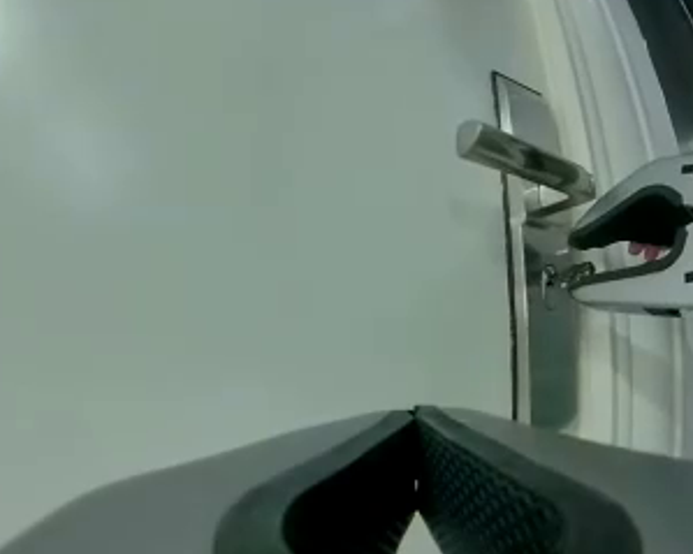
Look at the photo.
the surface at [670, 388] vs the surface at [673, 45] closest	surface at [670, 388]
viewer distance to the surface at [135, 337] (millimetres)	170
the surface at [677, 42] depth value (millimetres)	375
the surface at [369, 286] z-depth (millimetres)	214
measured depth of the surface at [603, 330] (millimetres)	252
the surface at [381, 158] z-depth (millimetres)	227
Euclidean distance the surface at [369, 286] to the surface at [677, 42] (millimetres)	731
